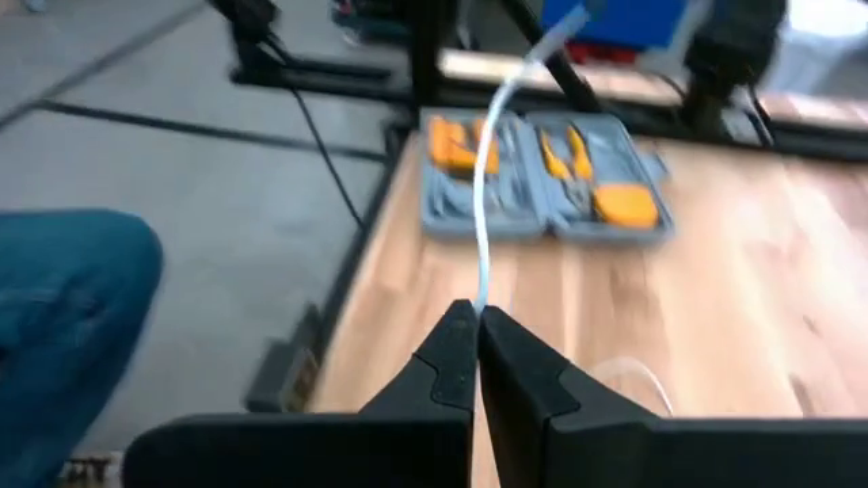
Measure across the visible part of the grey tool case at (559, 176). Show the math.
Actual size ≈ 17.5 cm
Opposite edges: (496, 174), (660, 180)
Apparent size = √((660 − 496)² + (180 − 174)²) = 164 px
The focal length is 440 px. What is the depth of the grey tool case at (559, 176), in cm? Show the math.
Depth = focal length × actual size ÷ apparent size = 440 × 17.5 ÷ 164 = 47.0 cm
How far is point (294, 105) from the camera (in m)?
1.939
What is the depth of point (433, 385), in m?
0.065
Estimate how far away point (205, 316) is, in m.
1.215
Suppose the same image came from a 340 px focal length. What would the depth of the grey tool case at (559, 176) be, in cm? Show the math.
Depth = focal length × actual size ÷ apparent size = 340 × 17.5 ÷ 164 = 36.3 cm
